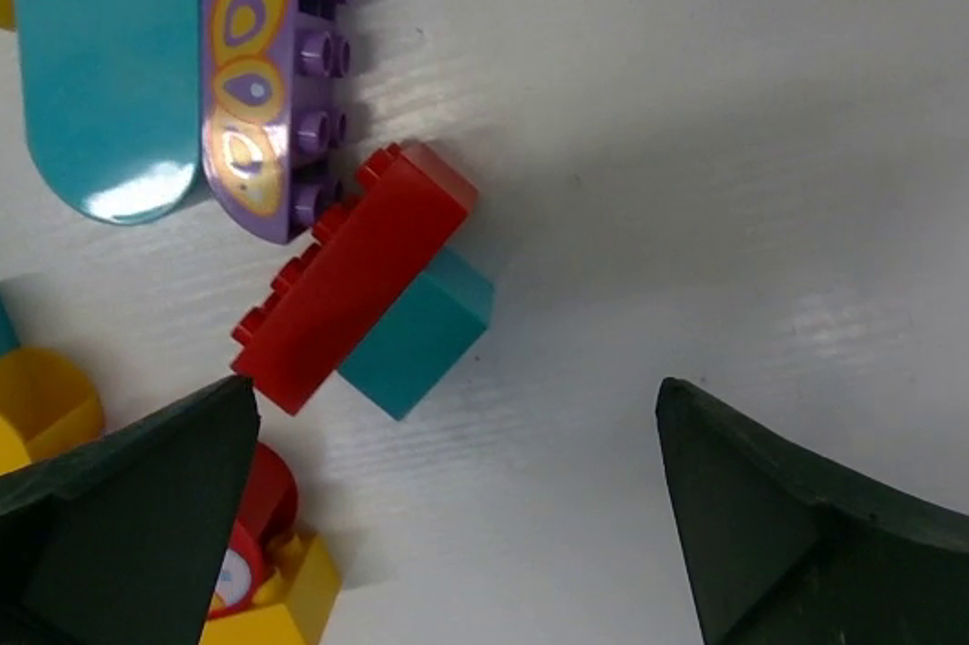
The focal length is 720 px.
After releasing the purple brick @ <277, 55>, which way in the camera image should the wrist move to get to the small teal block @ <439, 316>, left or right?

right

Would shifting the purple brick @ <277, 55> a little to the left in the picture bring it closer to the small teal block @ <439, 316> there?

no

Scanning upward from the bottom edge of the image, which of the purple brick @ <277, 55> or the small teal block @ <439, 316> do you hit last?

the purple brick

